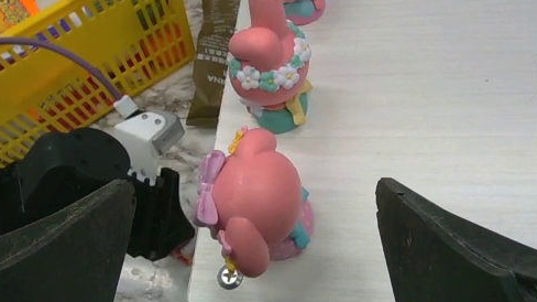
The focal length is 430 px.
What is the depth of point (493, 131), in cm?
21.9
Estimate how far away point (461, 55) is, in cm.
24.6
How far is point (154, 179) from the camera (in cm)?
44.2
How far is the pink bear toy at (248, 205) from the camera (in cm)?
16.7
